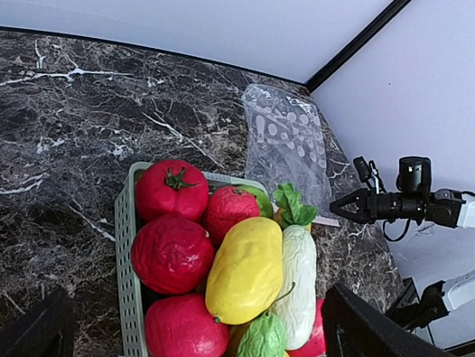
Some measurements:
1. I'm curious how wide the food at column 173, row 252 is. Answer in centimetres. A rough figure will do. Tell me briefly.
About 7 centimetres.
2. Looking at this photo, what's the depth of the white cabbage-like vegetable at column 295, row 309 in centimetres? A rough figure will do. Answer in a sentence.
The white cabbage-like vegetable at column 295, row 309 sits about 24 centimetres away.
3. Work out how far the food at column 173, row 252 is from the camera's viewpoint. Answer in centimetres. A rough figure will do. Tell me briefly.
Depth: 24 centimetres.
